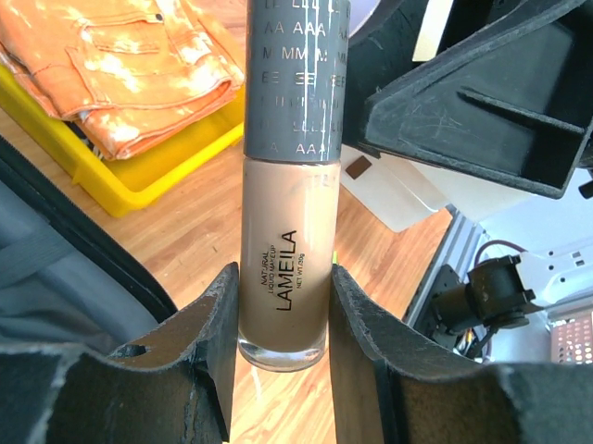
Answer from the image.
So how far away from us is the spot at pixel column 510, row 393 in this picture, in inches? -> About 1.4 inches from the camera.
For this image, is the spot at pixel column 90, row 189 less than 6 inches away from the camera? Answer yes or no. -> no
dist the spot at pixel column 510, row 393 to the spot at pixel column 19, row 234, in inches? -> It comes to 11.3 inches.
Camera distance of the spot at pixel column 19, row 234, in inches? -> The depth is 9.7 inches.
